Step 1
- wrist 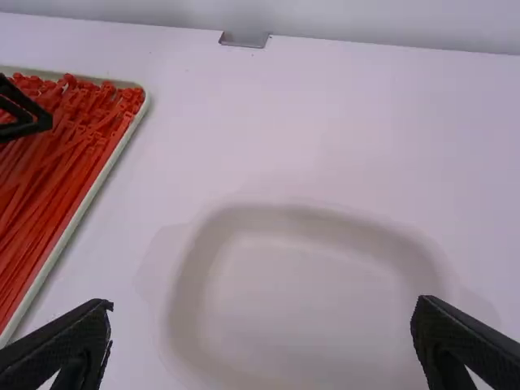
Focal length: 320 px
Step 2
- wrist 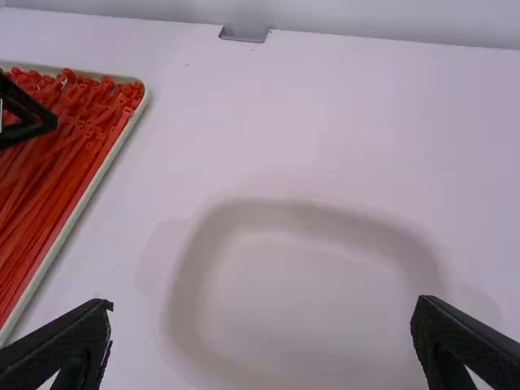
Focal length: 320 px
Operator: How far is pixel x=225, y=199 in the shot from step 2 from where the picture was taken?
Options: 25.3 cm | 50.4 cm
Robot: 25.3 cm
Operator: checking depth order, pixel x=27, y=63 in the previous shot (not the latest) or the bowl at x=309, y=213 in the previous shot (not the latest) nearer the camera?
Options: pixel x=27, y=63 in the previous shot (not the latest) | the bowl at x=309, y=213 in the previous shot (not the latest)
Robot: the bowl at x=309, y=213 in the previous shot (not the latest)
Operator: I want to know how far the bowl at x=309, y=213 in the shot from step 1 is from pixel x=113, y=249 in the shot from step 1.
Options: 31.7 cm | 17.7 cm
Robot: 17.7 cm
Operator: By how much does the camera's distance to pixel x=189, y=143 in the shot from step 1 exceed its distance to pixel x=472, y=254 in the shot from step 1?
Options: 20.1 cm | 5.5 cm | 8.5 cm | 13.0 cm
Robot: 8.5 cm
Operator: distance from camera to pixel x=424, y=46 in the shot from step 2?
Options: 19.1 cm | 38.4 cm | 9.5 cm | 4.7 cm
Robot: 38.4 cm
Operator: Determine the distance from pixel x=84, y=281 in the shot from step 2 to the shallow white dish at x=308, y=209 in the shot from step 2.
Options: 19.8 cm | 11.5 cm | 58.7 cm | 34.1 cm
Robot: 19.8 cm
